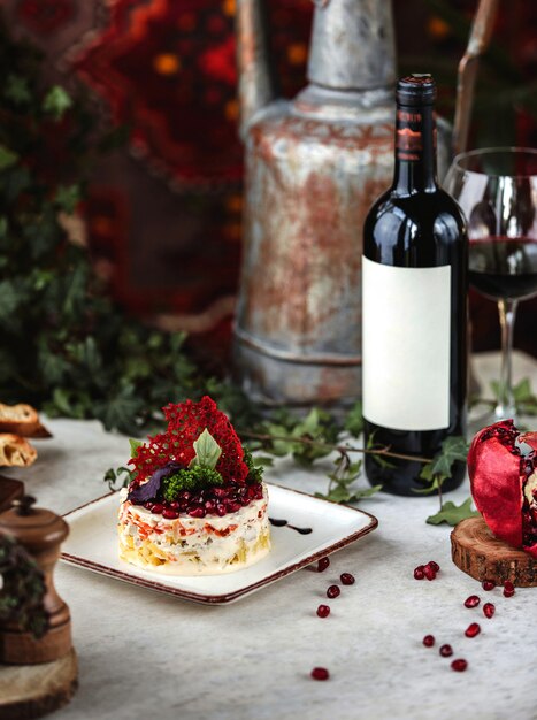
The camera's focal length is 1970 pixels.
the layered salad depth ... 1.29 metres.
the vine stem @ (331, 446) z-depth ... 1.48 metres.
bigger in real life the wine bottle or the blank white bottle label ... The wine bottle.
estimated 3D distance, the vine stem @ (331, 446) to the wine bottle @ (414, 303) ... 0.15 metres.
